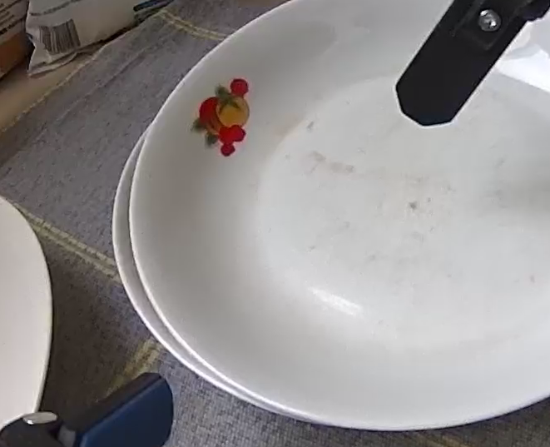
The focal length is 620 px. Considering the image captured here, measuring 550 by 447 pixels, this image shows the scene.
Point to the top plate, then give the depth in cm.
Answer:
[420, 224], 19.7 cm

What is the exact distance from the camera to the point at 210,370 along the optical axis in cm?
14.9

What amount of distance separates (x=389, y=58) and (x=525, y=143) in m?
0.064

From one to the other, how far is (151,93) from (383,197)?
0.150 metres

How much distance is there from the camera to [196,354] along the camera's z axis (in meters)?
0.152

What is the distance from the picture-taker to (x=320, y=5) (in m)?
0.230

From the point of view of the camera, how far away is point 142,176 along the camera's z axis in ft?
0.629

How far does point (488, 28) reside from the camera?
5.74 inches

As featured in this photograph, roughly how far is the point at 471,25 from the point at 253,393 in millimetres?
106

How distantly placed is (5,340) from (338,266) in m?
0.116

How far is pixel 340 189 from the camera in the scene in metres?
0.212

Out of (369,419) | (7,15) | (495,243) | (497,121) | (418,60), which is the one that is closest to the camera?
(369,419)

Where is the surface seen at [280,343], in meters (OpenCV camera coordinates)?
(0.001, 0.033, 0.169)

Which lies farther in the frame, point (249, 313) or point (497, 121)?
point (497, 121)

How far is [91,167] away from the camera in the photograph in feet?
0.888

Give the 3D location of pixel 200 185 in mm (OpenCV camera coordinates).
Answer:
(-25, -13, 206)

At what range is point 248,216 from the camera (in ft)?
0.685

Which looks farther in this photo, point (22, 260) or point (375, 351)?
point (22, 260)
